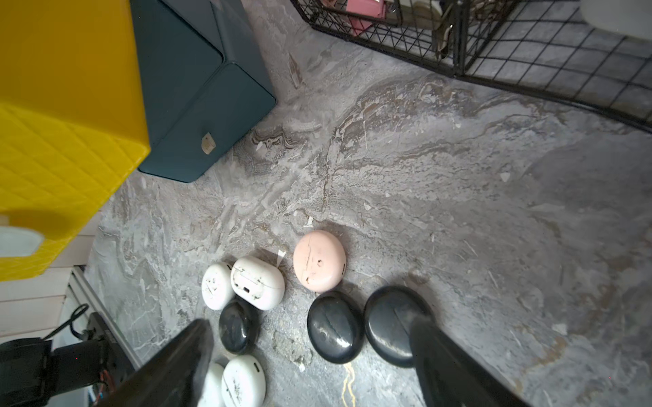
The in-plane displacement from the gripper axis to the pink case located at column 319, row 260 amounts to 0.4 cm right and 4.2 cm down.
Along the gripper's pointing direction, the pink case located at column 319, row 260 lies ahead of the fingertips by 9.0 cm.
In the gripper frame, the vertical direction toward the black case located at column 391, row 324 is down.
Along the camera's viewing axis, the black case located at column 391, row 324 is 15.6 cm out.
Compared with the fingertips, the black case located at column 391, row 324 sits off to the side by 5.3 cm right.
